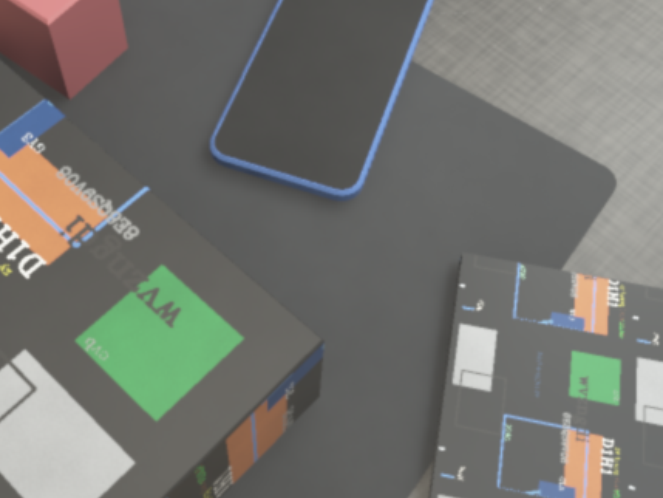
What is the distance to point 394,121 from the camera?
0.495 meters

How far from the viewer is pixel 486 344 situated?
0.428 meters

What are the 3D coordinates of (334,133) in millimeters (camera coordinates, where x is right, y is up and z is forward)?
(2, 55, 480)

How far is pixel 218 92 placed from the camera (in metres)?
0.500

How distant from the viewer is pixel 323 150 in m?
0.475

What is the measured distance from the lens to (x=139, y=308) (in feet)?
1.234

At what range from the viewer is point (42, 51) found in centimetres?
47.0

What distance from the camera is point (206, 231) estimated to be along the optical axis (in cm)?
46.0

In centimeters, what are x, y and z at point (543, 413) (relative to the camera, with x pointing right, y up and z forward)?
(8.5, -6.6, 41.4)

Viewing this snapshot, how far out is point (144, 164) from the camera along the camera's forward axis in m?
0.477

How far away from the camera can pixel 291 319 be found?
377 millimetres

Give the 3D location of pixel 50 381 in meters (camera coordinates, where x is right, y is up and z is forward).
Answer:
(-0.102, -0.048, 0.361)

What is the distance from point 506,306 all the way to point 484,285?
13 millimetres
